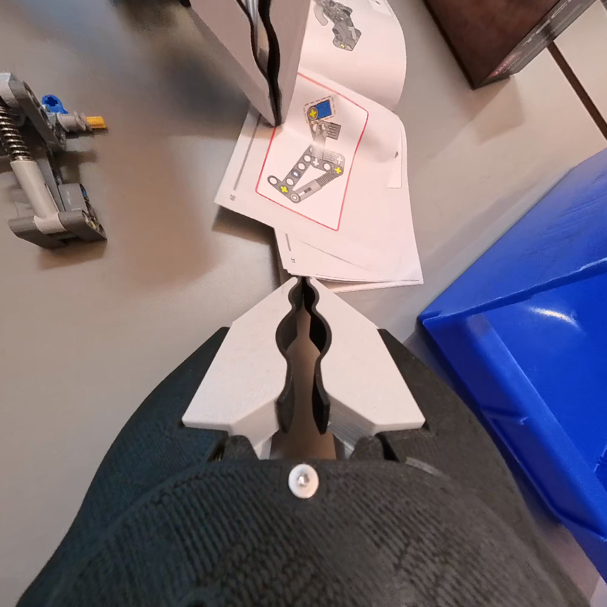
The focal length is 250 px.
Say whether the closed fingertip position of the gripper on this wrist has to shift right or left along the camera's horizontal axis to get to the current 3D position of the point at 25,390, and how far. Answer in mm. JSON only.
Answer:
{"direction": "left", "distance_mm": 121}

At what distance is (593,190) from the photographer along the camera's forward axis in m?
0.156

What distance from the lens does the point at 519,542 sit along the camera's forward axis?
45 millimetres

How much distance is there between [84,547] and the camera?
0.044 meters

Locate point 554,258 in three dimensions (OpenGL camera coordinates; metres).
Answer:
(0.105, 0.019, -0.107)

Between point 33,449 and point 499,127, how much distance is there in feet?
1.278

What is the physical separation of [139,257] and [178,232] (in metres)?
0.024

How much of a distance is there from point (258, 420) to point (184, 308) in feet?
0.290

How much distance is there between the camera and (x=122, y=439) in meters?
0.060

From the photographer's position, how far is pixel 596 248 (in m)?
0.091

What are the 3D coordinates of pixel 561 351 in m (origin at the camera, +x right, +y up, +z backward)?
(0.211, -0.039, -0.208)

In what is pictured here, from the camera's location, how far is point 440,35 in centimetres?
22.8

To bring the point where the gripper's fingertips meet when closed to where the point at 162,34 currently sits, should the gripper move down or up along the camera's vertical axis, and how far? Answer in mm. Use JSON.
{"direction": "up", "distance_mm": 147}

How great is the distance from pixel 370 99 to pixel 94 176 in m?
0.182

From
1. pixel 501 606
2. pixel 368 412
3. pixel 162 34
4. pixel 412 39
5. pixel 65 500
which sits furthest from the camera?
pixel 412 39

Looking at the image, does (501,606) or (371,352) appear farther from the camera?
(371,352)

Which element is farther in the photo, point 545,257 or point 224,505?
point 545,257

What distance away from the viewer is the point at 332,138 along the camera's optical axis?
0.566 feet

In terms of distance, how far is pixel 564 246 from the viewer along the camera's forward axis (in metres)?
0.111

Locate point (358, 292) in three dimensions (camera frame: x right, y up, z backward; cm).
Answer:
(3.5, 0.7, -16.4)

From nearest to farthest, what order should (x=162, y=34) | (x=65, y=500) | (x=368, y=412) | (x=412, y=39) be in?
(x=368, y=412) → (x=65, y=500) → (x=162, y=34) → (x=412, y=39)

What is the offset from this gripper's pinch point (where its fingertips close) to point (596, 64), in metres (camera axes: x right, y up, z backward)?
(0.348, 0.271, -0.150)

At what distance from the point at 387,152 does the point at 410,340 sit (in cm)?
13.5

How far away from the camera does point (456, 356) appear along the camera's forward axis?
0.139 meters

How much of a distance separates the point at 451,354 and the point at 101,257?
0.190 meters

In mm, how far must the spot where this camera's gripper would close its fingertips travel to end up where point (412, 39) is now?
239

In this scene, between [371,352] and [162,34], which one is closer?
[371,352]
